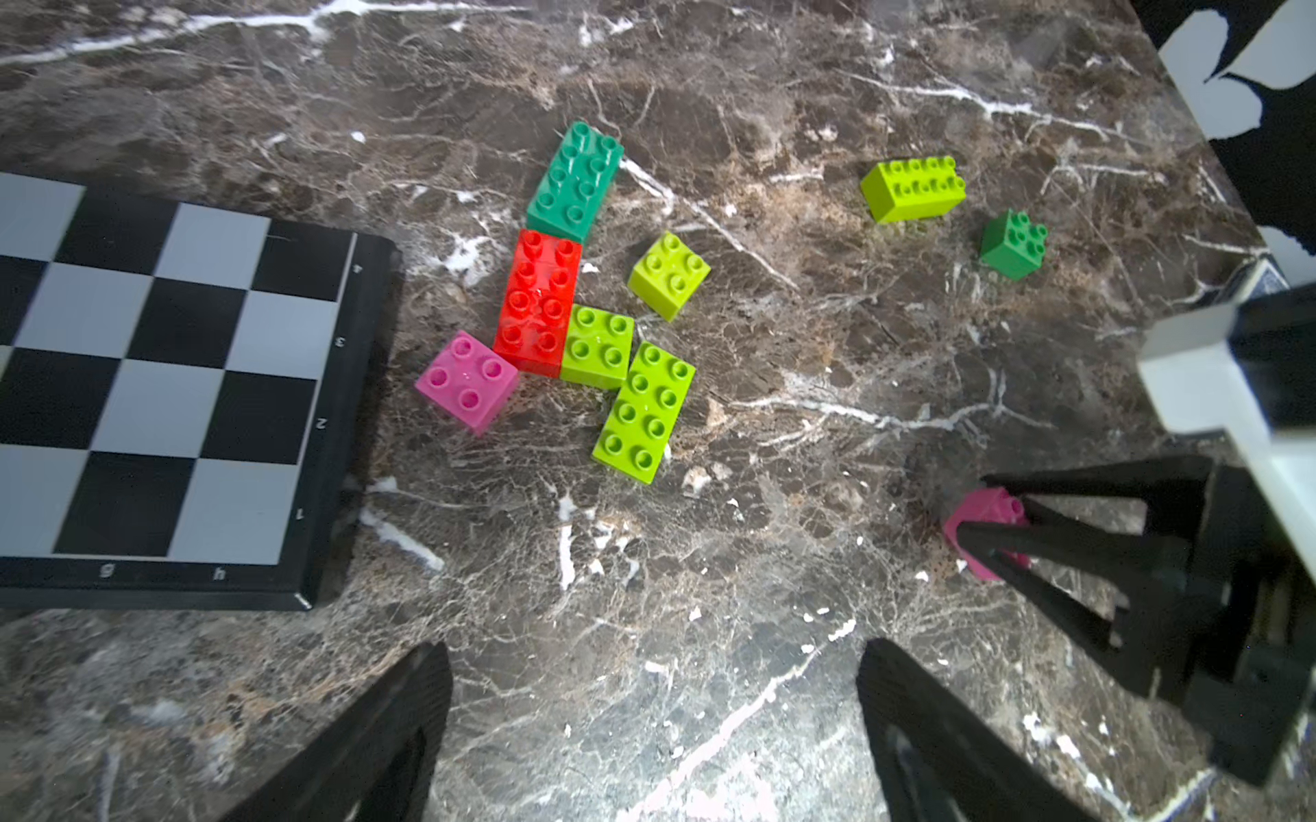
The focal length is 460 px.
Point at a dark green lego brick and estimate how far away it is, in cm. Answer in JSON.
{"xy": [1012, 238], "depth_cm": 31.7}
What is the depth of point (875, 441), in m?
0.270
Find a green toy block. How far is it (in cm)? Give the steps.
Location: (651, 398)
Endpoints: (621, 470), (671, 355)
Span in pixels = sqrt((671 - 621)^2 + (470 - 355)^2) = 125 px
True span ≈ 6.2 cm
Depth = focal length * true span / span in pixels = 460 * 6.2 / 125 = 22.8 cm
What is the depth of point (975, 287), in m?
0.325
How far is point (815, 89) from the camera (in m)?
0.340
